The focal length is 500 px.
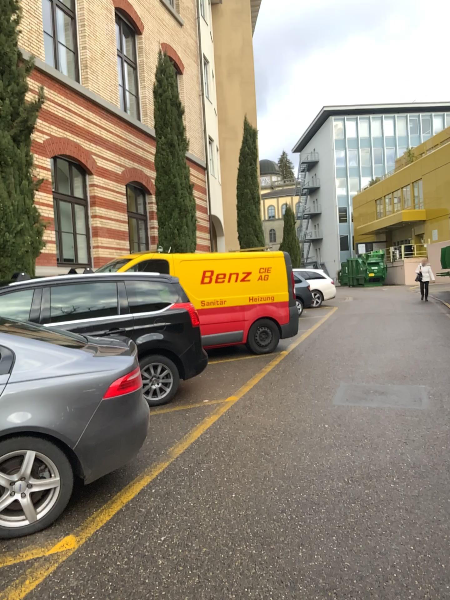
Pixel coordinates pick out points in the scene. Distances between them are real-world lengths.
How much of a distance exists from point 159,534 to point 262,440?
1540 mm

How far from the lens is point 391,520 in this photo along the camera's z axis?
3021mm

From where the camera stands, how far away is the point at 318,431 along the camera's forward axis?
14.5 feet

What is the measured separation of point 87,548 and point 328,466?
1.83 meters

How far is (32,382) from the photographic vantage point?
3.13 m

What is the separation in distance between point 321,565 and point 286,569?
0.19 meters

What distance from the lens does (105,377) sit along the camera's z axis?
340 cm

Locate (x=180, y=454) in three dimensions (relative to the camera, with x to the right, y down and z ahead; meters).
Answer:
(-0.36, 1.33, 4.12)

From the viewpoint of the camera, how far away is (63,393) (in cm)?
320

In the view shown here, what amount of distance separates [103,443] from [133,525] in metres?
0.57

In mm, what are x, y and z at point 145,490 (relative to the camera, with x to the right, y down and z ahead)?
(-552, 1378, 3523)

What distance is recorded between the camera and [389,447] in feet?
13.3

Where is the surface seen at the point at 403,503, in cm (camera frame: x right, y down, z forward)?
(115, 135, 322)

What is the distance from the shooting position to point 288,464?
3854 millimetres

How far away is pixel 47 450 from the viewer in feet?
10.4

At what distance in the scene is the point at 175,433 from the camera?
461 cm
